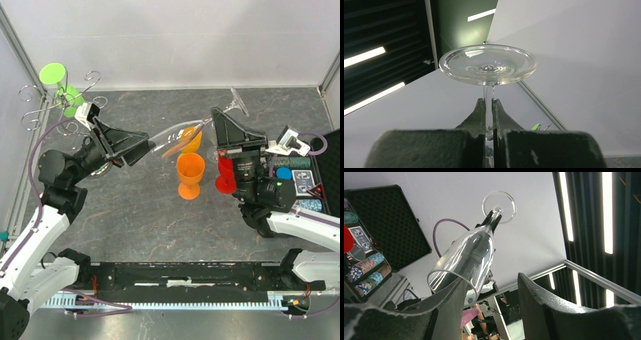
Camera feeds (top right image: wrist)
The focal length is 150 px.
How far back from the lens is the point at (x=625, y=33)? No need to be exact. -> 469 mm.
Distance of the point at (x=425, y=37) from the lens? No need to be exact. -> 2159 mm.
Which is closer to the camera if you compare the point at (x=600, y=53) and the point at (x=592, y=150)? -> The point at (x=592, y=150).
